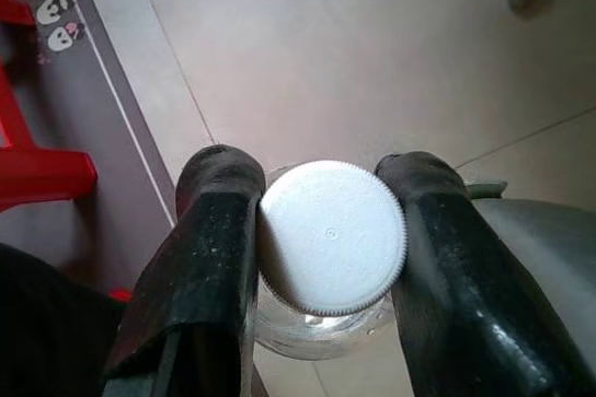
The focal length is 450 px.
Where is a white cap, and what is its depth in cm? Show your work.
Location: (333, 238)
Edge pixels: (331, 161), (331, 315)
Size in pixels = 315 - 161 = 154 px
Physical size ≈ 2.6 cm
Distance = focal length · physical size / size in pixels = 450 · 2.6 / 154 = 7.6 cm
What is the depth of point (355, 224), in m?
0.08
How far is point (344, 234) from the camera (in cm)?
7.6
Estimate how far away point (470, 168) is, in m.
0.64
